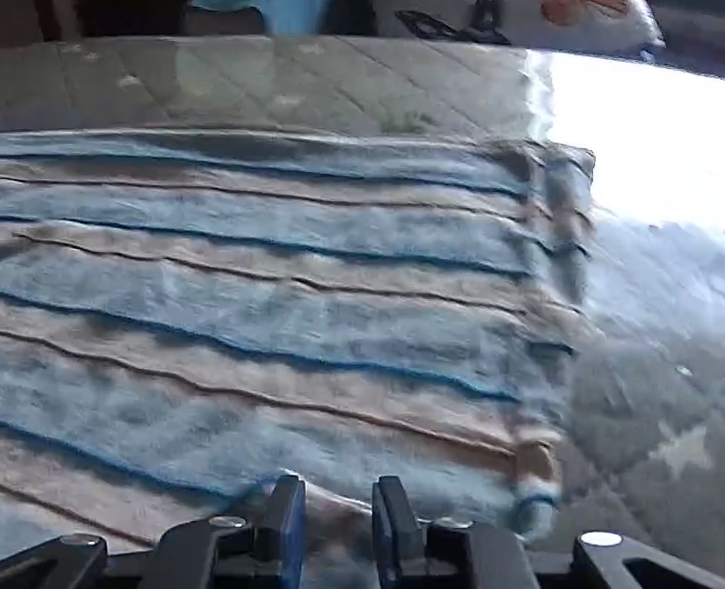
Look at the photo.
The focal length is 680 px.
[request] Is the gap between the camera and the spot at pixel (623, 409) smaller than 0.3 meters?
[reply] Yes.
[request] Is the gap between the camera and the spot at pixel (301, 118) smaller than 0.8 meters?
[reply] Yes.
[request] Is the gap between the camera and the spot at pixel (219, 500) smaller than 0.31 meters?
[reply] Yes.
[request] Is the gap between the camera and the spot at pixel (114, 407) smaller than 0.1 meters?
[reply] No.
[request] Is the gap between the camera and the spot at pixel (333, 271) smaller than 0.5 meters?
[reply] Yes.
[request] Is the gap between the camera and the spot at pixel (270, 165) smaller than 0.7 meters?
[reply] Yes.
